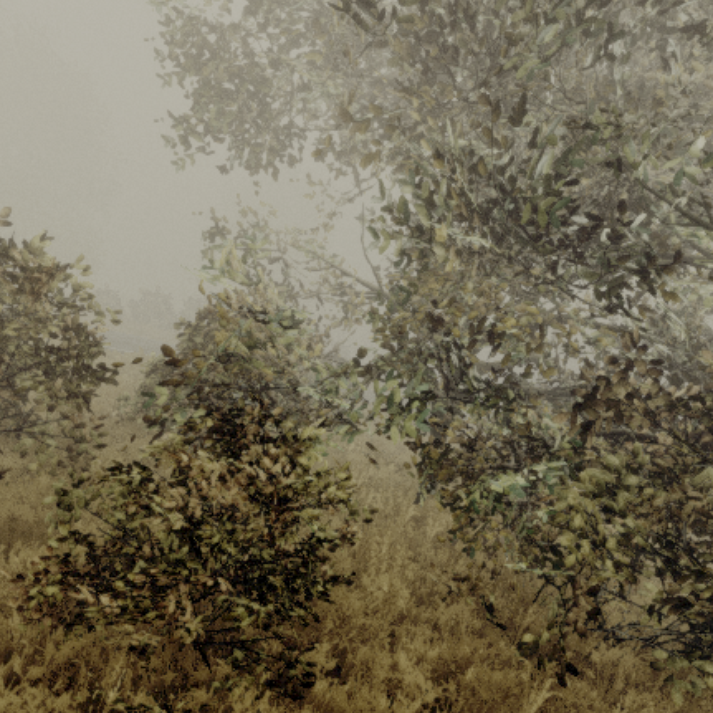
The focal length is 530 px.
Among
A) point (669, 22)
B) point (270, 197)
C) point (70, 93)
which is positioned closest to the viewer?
point (669, 22)

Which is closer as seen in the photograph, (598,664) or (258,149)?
(598,664)

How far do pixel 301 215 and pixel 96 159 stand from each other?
59.3ft

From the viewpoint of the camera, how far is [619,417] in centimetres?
462

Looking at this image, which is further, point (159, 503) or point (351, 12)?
point (351, 12)

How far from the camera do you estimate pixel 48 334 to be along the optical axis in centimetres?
644

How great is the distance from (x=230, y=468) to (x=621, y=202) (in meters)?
3.36

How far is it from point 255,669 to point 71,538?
160cm

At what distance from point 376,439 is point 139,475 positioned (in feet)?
39.1

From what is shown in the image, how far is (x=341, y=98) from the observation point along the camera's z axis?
6.50 m

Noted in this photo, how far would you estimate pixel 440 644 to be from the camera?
4.86 m

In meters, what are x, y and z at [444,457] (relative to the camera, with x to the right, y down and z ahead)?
(1.02, 1.17, 5.83)

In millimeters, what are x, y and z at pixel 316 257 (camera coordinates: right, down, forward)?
(-716, -1925, 11292)

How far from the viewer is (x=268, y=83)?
932 cm

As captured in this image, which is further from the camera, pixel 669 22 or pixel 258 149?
pixel 258 149

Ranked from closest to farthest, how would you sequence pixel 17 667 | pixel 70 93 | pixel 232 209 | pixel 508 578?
pixel 17 667
pixel 508 578
pixel 70 93
pixel 232 209

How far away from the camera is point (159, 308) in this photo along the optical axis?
34.9 meters

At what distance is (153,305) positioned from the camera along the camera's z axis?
34181 millimetres

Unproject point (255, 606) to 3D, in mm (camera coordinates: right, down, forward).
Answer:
(-629, 1608, 3291)
